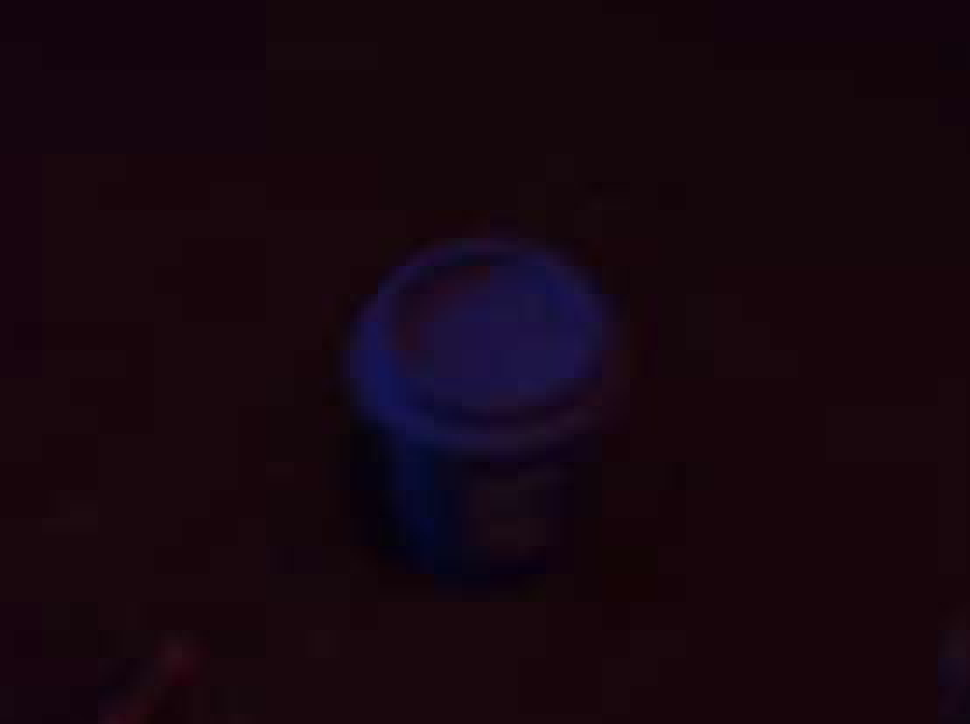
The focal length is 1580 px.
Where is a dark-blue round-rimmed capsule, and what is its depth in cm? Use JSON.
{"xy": [485, 348], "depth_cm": 20.0}
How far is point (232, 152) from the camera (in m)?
0.29
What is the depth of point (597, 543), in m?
0.23
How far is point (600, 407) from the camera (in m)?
0.20
